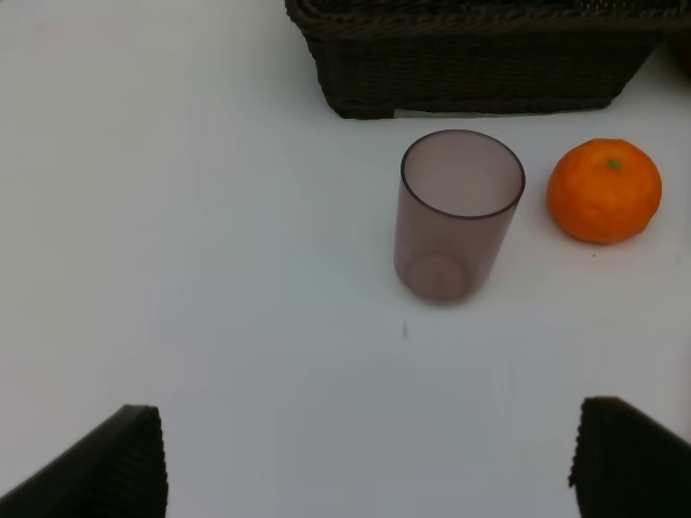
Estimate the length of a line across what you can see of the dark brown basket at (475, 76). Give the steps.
Physical size ≈ 24.0 cm
Opposite edges: (314, 59), (646, 59)
Size in pixels = 646 - 314 = 332 px
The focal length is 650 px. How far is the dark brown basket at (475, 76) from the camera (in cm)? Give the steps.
Distance = focal length · physical size / size in pixels = 650 · 24.0 / 332 = 47.0 cm
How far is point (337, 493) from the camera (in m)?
0.36
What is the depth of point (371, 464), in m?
0.37
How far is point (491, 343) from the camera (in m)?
0.41
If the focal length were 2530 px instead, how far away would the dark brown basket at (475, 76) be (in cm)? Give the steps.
Distance = focal length · physical size / size in pixels = 2530 · 24.0 / 332 = 182.9 cm
